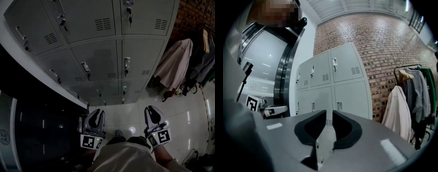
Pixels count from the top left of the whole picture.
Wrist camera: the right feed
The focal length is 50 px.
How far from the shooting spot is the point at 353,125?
0.048 metres
